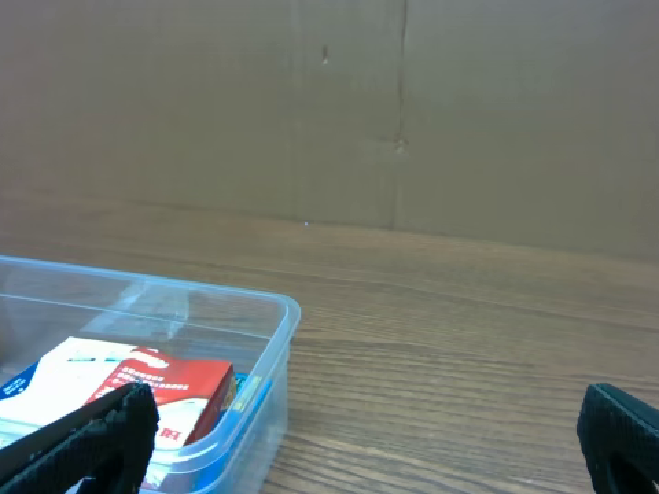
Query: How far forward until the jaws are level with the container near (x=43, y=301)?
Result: Around 221 millimetres.
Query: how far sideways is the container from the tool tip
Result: Left by 249 millimetres.
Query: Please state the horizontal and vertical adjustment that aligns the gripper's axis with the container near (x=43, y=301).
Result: Left by 249 millimetres, then down by 112 millimetres.
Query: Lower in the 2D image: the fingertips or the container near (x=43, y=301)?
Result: The fingertips.
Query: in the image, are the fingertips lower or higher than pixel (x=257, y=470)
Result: Higher.
